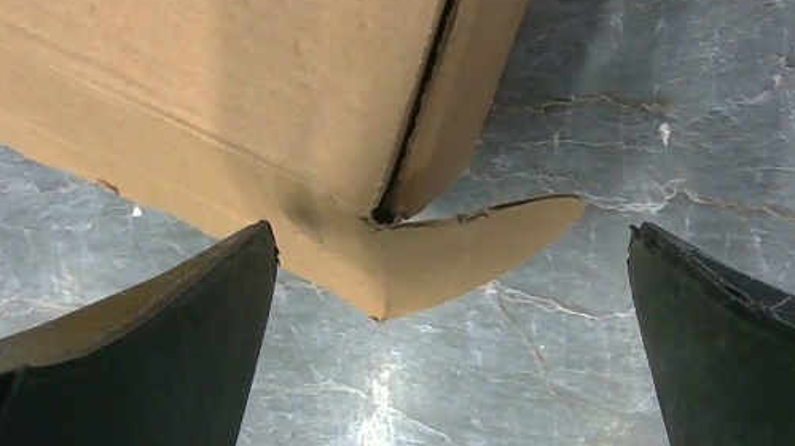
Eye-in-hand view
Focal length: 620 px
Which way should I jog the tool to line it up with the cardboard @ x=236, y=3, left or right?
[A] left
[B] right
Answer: A
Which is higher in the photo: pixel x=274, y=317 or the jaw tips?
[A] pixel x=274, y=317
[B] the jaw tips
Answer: B
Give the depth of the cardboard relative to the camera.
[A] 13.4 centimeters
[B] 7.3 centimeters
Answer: A
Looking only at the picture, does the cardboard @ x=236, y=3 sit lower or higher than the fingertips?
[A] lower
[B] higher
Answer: B
